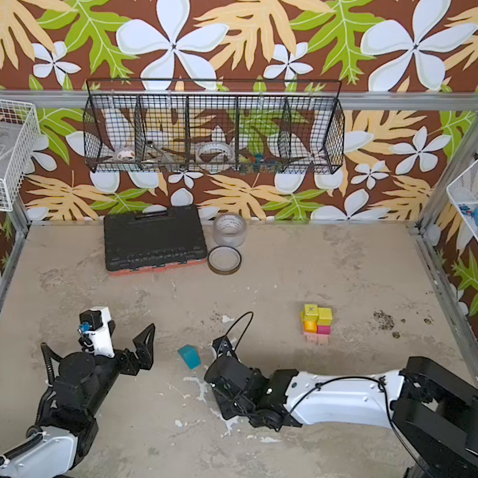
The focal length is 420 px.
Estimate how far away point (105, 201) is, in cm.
121.1
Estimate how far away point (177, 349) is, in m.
0.97
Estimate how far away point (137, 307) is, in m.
1.05
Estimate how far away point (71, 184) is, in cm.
116.2
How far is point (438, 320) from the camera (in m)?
1.03
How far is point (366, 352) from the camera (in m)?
0.97
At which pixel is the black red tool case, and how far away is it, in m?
(143, 241), 1.130 m
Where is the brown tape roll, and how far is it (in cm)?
(225, 260), 114.2 cm
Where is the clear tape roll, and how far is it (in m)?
(229, 229), 1.212 m
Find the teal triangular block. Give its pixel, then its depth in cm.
(190, 355), 96.0 cm
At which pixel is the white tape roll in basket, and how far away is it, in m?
(212, 151), 1.008 m
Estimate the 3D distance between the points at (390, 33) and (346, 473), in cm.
87.7
